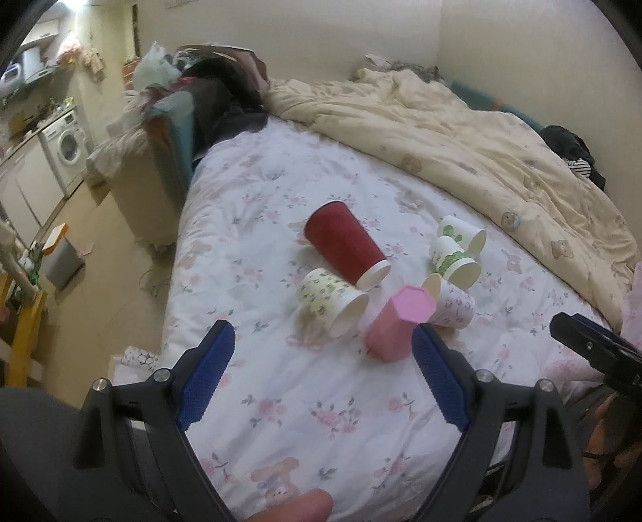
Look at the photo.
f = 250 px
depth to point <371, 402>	25 cm
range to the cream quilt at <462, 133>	73 cm
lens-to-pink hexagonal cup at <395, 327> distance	25 cm
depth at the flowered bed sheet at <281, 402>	24 cm
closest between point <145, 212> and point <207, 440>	point <207, 440>
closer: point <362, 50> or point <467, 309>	point <467, 309>
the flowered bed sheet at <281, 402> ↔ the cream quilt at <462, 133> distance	98 cm
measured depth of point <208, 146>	58 cm
